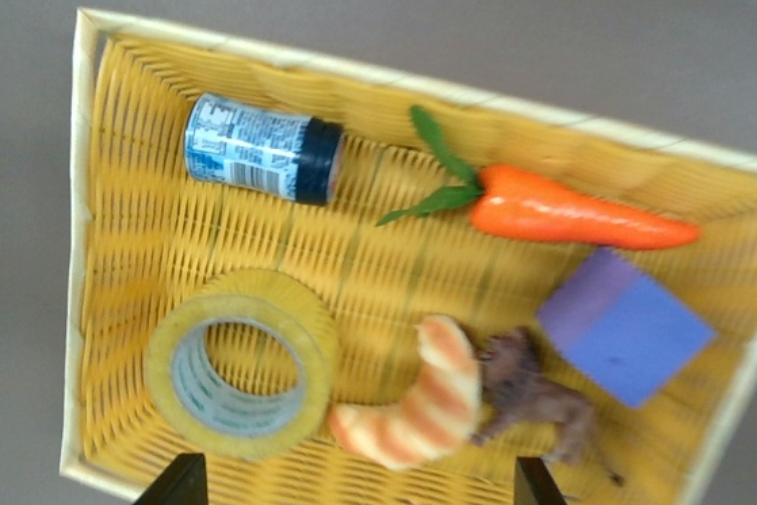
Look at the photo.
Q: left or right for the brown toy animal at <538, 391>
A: right
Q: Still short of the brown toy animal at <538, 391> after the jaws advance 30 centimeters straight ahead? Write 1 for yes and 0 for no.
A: 0
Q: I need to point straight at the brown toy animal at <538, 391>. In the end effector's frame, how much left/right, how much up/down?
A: right: 10.1 centimeters, down: 3.3 centimeters
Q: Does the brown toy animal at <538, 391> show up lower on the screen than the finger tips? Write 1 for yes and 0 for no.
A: 0
